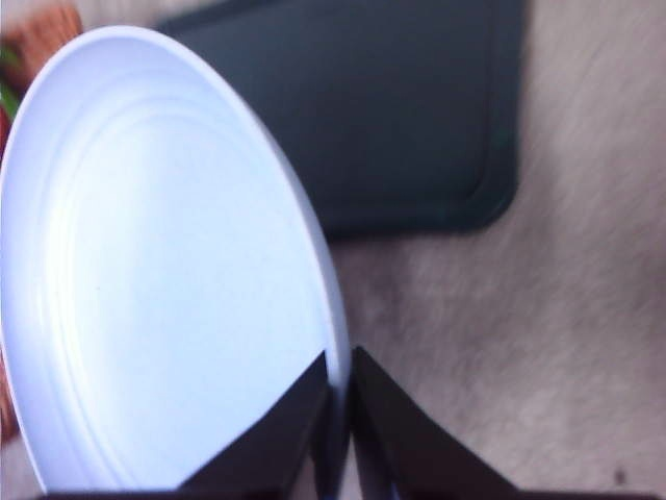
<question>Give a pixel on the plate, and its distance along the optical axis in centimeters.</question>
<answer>(156, 260), 18.1cm</answer>
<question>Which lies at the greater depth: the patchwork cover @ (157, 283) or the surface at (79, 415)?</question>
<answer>This image doesn't seem to have a patchwork cover in it.</answer>
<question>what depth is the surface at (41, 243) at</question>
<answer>In camera coordinates, the surface at (41, 243) has a depth of 21.5cm.</answer>
